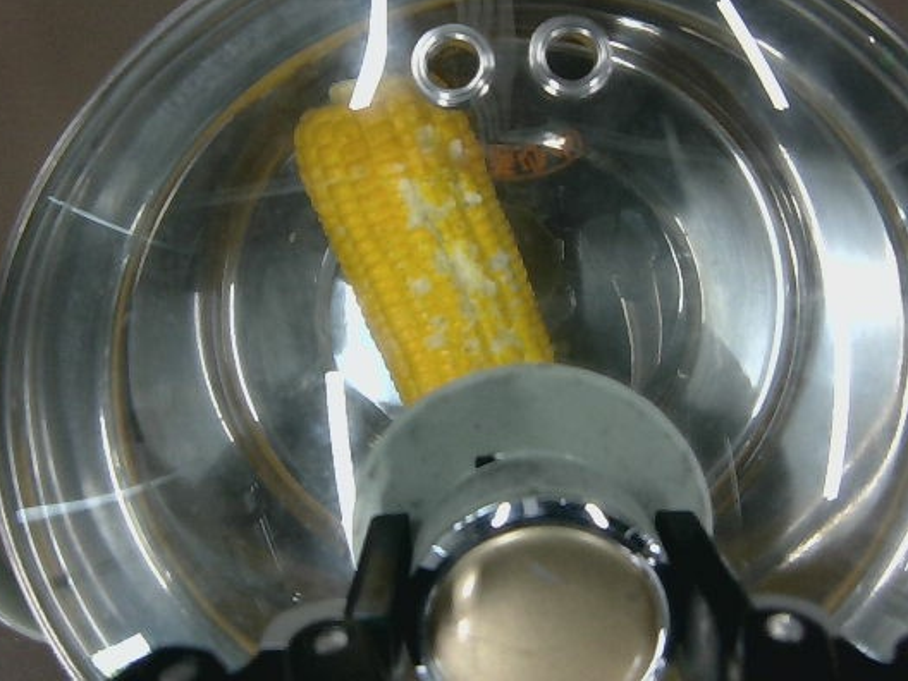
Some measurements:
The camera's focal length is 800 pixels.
Is the corn to the gripper's left or to its right? Answer: Aligning the TCP with the corn requires a shift to the left.
